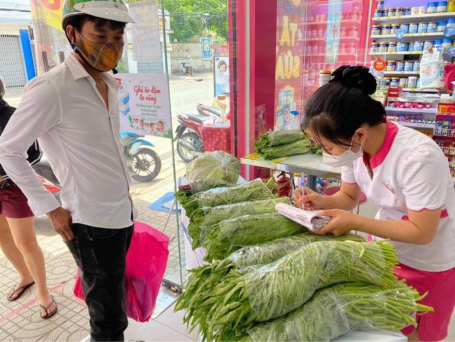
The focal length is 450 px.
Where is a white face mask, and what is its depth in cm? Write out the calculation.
Position in the image: (342, 157)
Edges: (323, 162), (363, 151)
Size in the image = sqrt((363 - 323)^2 + (162 - 151)^2) = 41 px
Real size: about 11.2 cm
Depth = focal length * real size / size in the image = 450 * 11.2 / 41 = 122.9 cm
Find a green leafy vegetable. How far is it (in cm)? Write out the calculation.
Position in the image: (291, 283)
Edges: (197, 318), (393, 249)
Size in the image = sqrt((393 - 197)^2 + (318 - 249)^2) = 208 px
Real size: about 44.0 cm
Depth = focal length * real size / size in the image = 450 * 44.0 / 208 = 95.2 cm
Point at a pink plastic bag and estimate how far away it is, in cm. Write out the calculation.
Position in the image: (141, 272)
Edges: (127, 314), (155, 230)
Size in the image = sqrt((155 - 127)^2 + (314 - 230)^2) = 89 px
Real size: about 32.8 cm
Depth = focal length * real size / size in the image = 450 * 32.8 / 89 = 165.8 cm
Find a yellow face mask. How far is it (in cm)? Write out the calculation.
Position in the image: (99, 53)
Edges: (72, 45), (119, 59)
Size in the image = sqrt((119 - 72)^2 + (59 - 45)^2) = 49 px
Real size: about 15.1 cm
Depth = focal length * real size / size in the image = 450 * 15.1 / 49 = 138.7 cm
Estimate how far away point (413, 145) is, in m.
1.115
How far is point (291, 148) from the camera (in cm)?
220.6
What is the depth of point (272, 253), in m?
1.041
